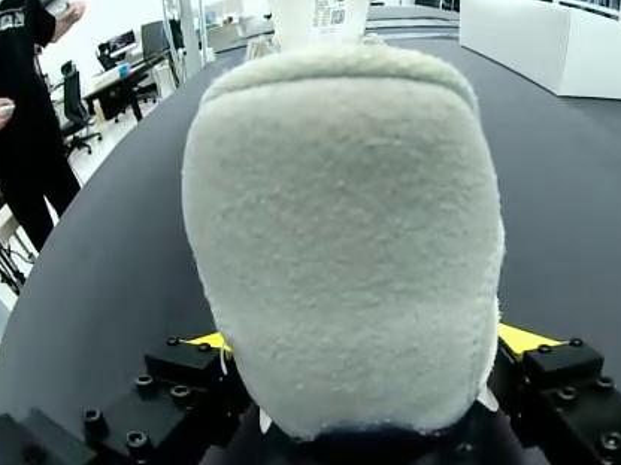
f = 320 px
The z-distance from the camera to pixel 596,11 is 60.9 inches.
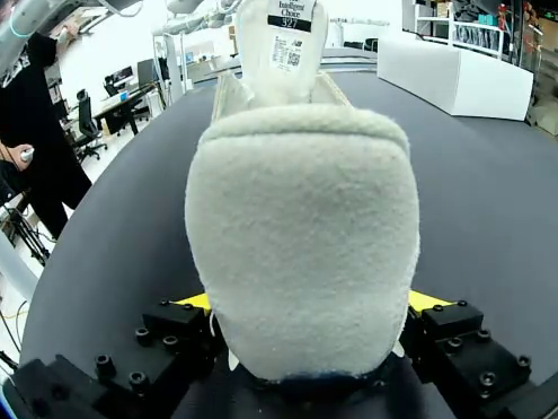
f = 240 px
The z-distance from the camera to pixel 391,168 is 2.0 inches.
